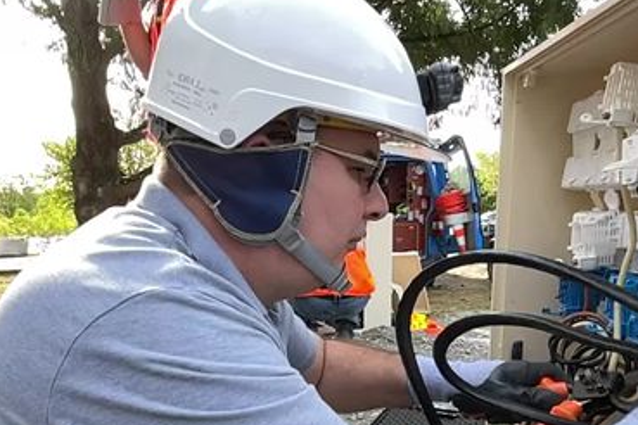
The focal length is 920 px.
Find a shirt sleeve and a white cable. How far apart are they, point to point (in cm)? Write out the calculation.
Shirt sleeve: at (197, 422), depth ≈ 69.4 cm
White cable: at (625, 272), depth ≈ 116.8 cm
Gap across the image ≈ 51.0 cm
Depth gap = 116.8 - 69.4 = 47.4 cm
Total distance = sqrt(gap across the image^2 + depth gap^2) = sqrt(51.0^2 + 47.4^2) = 69.6 cm
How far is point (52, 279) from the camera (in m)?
0.746
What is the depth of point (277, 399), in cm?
71.0
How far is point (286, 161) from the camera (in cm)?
82.7
